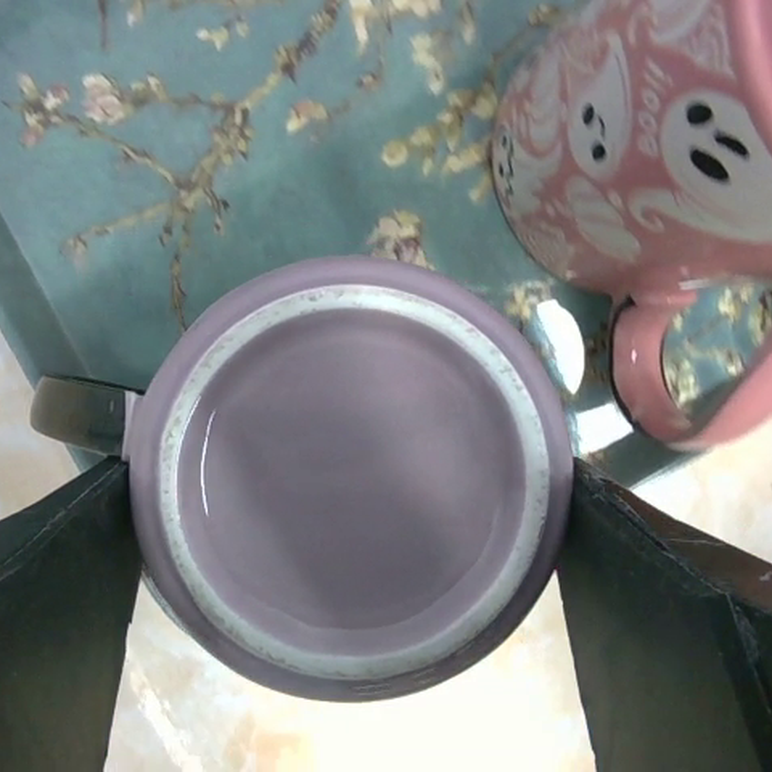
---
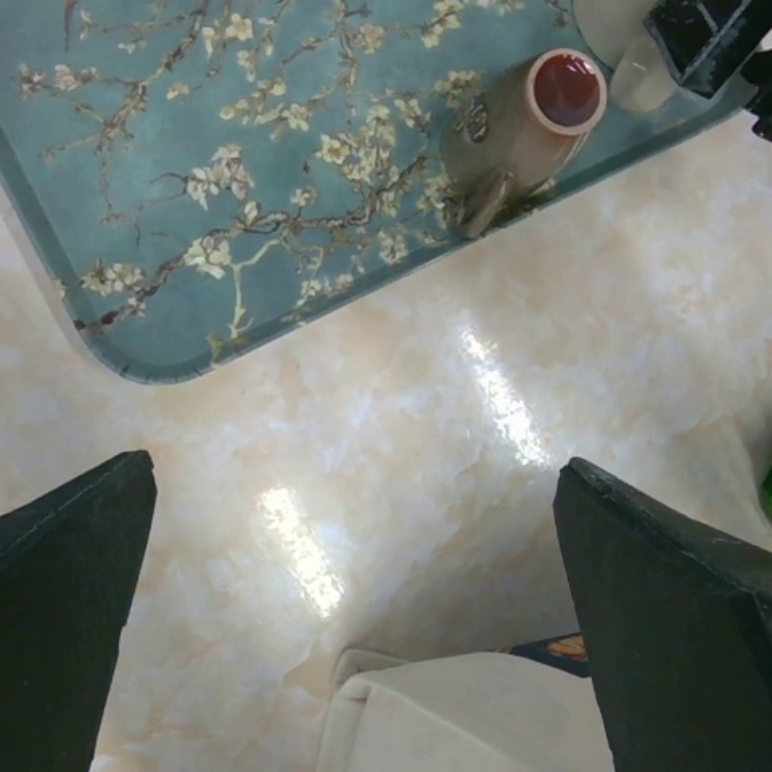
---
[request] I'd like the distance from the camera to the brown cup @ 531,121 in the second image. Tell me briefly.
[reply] Maybe 328 mm.
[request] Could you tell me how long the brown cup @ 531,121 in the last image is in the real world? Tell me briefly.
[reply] It's about 98 mm long.
